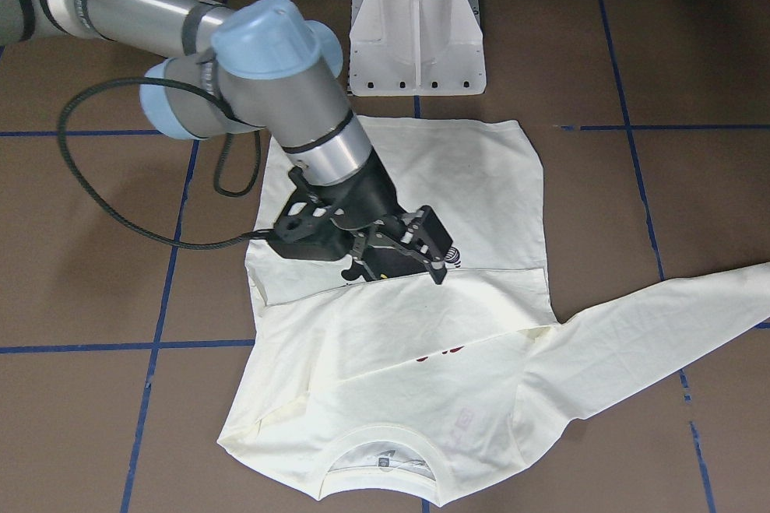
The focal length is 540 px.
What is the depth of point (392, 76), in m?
1.027
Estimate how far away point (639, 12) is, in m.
1.152
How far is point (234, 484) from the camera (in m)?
0.734
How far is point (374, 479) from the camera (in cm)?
74.4
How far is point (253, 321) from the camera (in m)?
0.824
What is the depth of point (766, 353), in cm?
84.7
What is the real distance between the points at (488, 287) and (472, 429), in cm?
21.7
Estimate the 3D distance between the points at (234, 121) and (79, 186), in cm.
63.0
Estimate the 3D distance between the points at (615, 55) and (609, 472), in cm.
80.6
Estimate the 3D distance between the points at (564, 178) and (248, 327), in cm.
59.0
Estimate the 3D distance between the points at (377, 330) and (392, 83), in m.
0.486
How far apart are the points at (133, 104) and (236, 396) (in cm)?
60.9
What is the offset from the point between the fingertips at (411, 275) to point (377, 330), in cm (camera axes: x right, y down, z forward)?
-6.9, 8.8, 18.9
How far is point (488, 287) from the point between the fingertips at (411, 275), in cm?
23.4
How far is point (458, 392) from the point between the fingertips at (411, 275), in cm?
23.9
